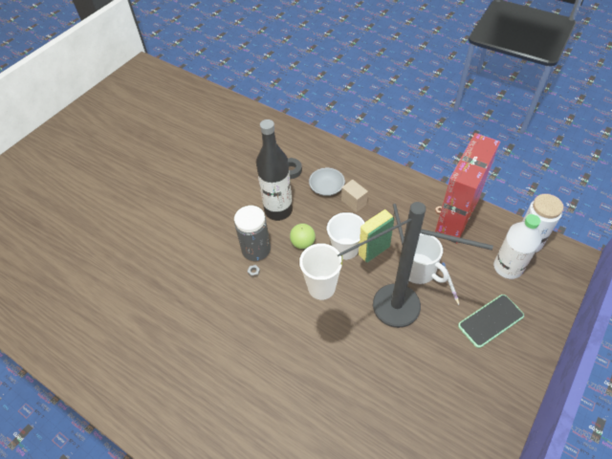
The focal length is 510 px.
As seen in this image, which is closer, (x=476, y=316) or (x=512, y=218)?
(x=476, y=316)

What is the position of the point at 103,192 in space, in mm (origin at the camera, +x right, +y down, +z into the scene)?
(-558, -102, 1425)

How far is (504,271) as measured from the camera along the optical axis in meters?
1.203

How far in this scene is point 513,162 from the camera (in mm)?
2657

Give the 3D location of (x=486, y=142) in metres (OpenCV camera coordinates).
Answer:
(0.419, -0.203, 1.188)

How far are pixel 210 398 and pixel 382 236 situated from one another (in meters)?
0.502

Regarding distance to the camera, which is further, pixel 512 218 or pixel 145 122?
pixel 145 122

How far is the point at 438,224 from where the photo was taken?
4.134 ft

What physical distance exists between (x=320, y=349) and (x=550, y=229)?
1.945 feet

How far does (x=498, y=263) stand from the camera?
3.964ft

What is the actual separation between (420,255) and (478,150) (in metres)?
0.284

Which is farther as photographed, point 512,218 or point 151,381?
point 512,218

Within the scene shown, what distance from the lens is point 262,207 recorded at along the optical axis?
1.373 meters

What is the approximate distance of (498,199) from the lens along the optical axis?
2.517 metres

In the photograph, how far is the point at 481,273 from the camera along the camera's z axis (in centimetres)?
122.8

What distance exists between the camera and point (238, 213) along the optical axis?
3.902 feet

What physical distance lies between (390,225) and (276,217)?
0.342 meters

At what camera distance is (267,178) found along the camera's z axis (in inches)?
47.73

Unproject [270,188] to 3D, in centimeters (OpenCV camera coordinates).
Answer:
(-8.7, -9.8, 124.1)

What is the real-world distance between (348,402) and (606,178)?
2.165 metres

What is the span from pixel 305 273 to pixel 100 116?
1092 mm

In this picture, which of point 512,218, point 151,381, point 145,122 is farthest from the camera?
point 145,122

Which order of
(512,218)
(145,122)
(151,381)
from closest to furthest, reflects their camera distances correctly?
(151,381)
(512,218)
(145,122)
